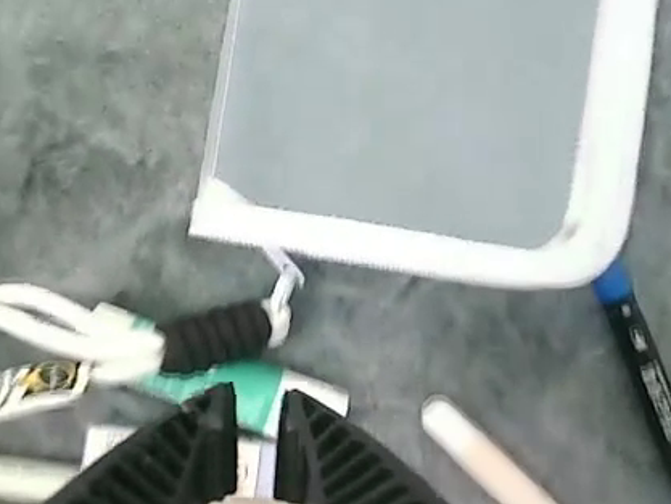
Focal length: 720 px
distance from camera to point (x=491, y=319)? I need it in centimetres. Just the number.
23.5

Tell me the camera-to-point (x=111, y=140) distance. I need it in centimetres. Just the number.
22.7

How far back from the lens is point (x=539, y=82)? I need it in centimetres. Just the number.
24.0

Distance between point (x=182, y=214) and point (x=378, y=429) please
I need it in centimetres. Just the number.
9.2

